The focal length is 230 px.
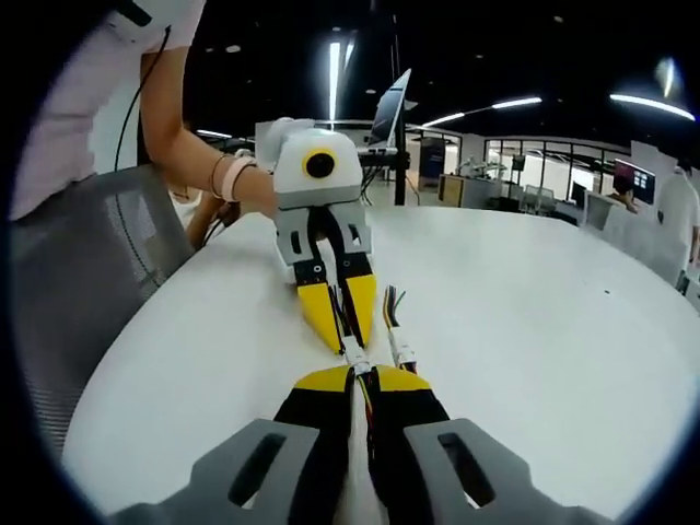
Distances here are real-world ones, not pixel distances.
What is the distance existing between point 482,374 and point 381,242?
9.95 inches

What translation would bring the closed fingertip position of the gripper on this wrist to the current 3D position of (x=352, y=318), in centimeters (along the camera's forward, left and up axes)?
(2.6, 1.5, 2.0)

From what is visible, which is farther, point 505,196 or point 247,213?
point 505,196

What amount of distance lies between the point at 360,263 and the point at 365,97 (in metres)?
5.69

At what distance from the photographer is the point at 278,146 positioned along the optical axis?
6.93 inches

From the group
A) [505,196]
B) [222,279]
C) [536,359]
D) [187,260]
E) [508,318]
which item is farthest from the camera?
[505,196]

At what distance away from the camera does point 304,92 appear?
3772mm

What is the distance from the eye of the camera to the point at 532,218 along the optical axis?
63.4 cm

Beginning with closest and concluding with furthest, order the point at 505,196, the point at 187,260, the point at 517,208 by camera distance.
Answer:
1. the point at 187,260
2. the point at 517,208
3. the point at 505,196

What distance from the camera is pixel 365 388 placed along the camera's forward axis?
4.58 inches

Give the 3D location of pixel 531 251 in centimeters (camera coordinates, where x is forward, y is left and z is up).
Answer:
(33.4, -31.6, 2.9)

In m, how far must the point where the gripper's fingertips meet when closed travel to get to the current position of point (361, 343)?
0.02

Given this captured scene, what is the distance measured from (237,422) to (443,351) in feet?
0.45

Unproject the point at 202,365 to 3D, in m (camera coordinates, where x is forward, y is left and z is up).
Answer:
(0.121, 0.105, -0.067)

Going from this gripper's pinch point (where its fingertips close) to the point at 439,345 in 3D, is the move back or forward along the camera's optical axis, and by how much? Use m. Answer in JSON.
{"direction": "forward", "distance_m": 0.023}

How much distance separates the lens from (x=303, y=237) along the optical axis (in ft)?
0.61

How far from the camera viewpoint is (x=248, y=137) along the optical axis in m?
4.96

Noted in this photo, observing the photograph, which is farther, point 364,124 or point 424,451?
point 364,124

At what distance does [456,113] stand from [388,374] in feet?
20.44

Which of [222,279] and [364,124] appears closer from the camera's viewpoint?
[222,279]

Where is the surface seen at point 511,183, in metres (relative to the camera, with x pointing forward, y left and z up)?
(4.231, -3.554, 1.939)

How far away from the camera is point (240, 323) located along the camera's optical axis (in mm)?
167

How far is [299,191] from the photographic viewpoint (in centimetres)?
18.4

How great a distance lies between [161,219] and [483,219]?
0.69 m

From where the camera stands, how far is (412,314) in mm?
183

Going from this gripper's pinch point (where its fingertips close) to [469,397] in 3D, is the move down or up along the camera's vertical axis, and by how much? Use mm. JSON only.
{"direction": "down", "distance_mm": 21}

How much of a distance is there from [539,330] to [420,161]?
19.158 feet
